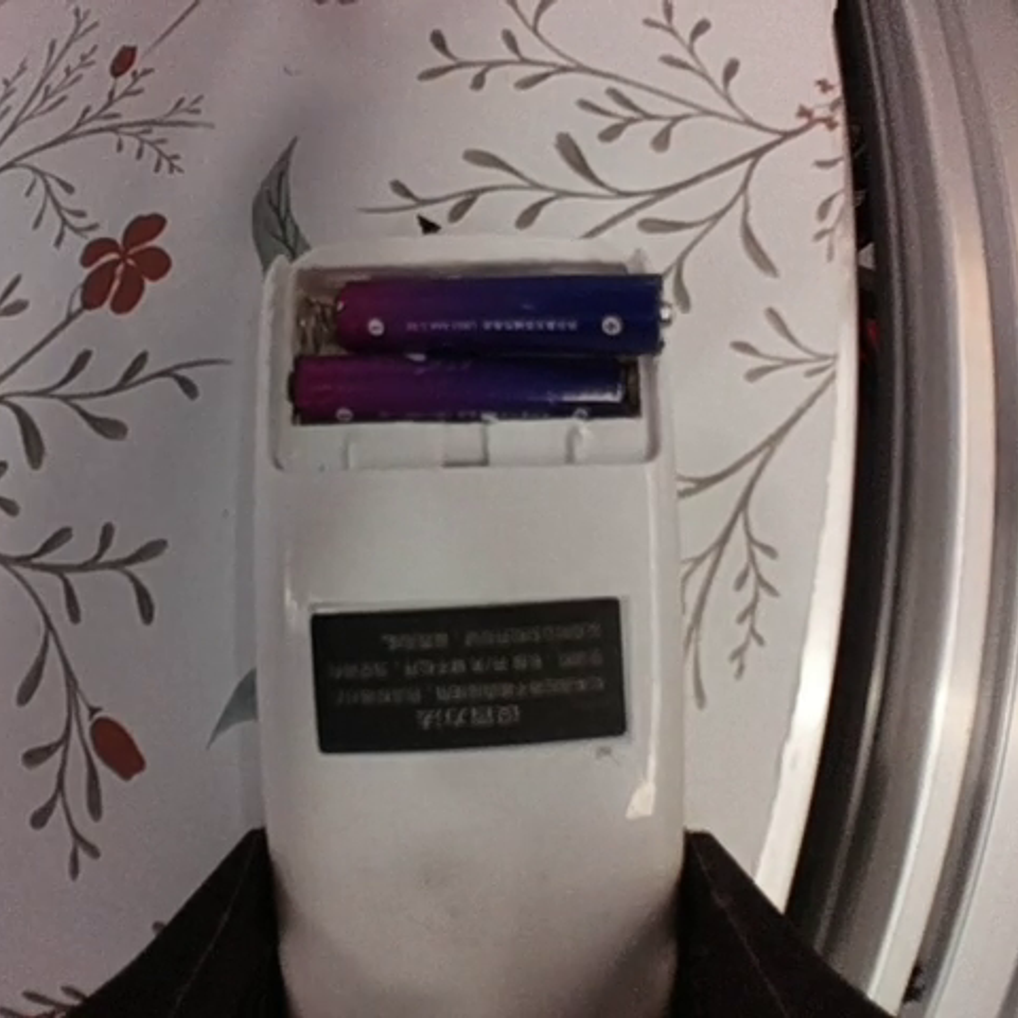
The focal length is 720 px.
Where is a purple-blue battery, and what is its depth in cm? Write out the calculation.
Pixel: (478, 317)
Endpoints: (336, 314), (662, 314)
Size in the image = 662 - 336 = 326 px
Actual size ≈ 4.2 cm
Distance = focal length * actual size / size in the image = 720 * 4.2 / 326 = 9.3 cm
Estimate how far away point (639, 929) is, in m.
0.080
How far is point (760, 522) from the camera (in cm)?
10.5
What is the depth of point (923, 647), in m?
0.105
